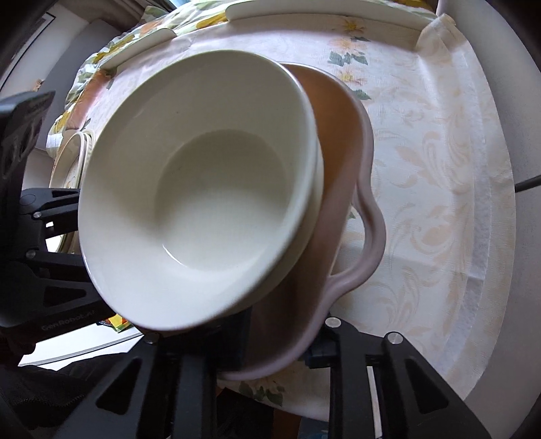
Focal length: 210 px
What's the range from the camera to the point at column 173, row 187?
The camera sees the point at column 173, row 187 at a depth of 4 inches.
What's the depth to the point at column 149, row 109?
The point at column 149, row 109 is at a depth of 3 inches.
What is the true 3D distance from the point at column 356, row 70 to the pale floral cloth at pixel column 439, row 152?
A straight line from the point at column 356, row 70 to the pale floral cloth at pixel column 439, row 152 would be 4 inches long.
